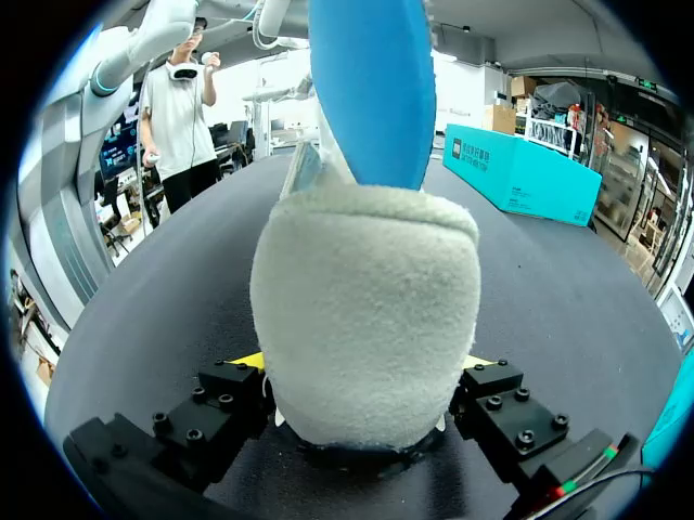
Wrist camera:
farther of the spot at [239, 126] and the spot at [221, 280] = spot at [239, 126]
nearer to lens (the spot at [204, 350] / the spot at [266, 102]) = spot at [204, 350]
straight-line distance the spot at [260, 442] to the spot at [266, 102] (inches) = 86
